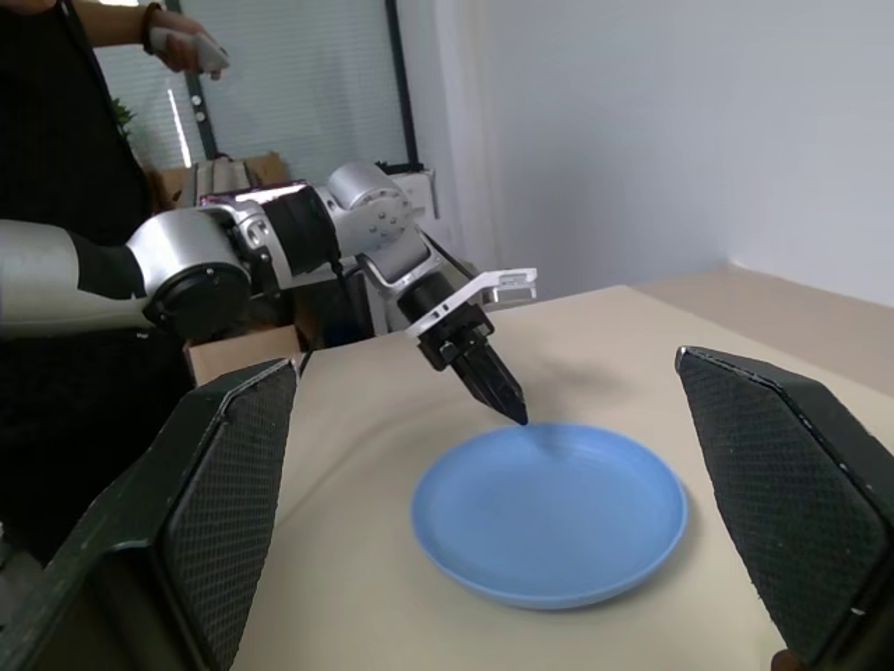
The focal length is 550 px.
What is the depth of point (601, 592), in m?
0.291
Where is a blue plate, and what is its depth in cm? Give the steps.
Location: (545, 516)
Opposite edges: (412, 517), (686, 517)
Apparent size = 686 - 412 = 274 px
True size ≈ 17.5 cm
Distance from the camera = focal length × true size / apparent size = 550 × 17.5 / 274 = 35.1 cm
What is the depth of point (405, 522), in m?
0.392
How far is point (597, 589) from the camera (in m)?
0.307
